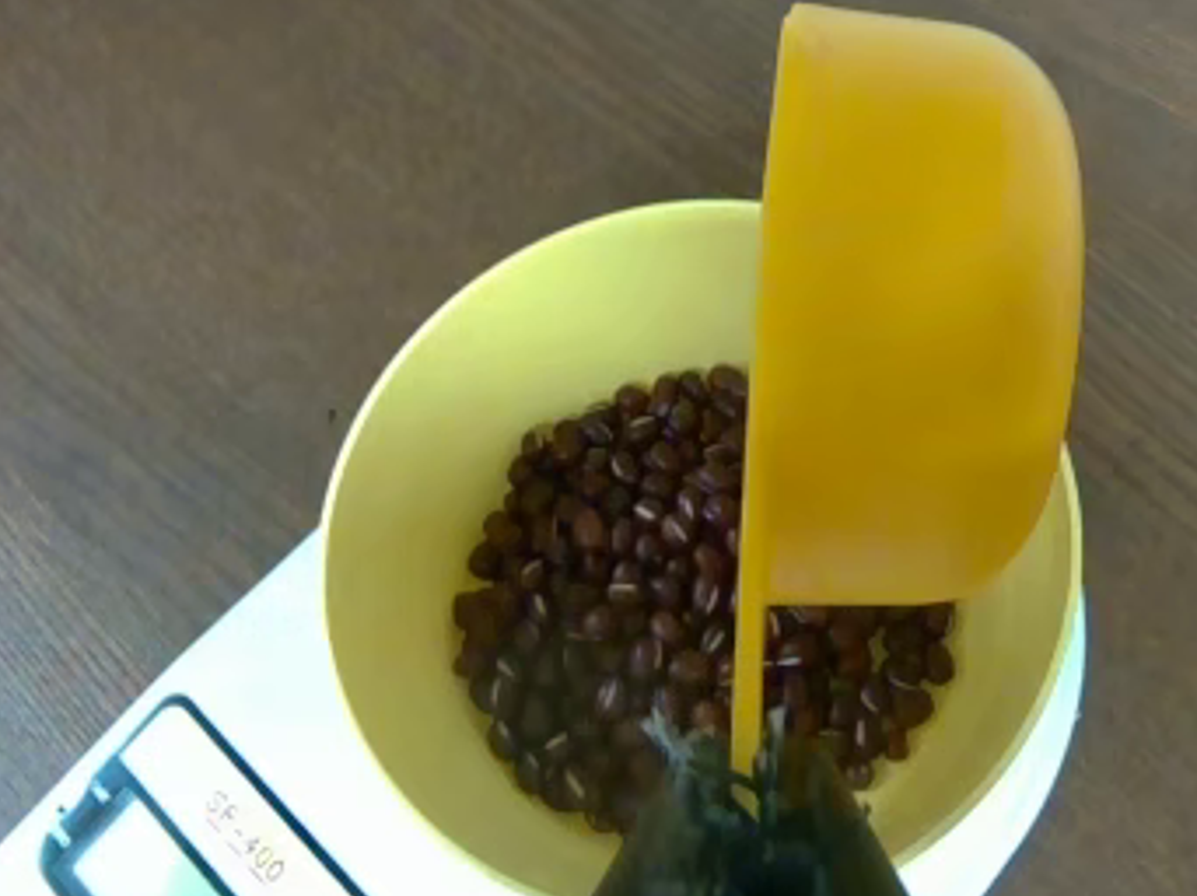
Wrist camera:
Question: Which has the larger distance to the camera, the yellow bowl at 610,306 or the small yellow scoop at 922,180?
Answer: the yellow bowl

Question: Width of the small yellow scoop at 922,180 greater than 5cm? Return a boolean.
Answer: false

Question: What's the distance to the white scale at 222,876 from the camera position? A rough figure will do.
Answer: 22cm

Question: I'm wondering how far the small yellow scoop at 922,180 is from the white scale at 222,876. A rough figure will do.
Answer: 20cm

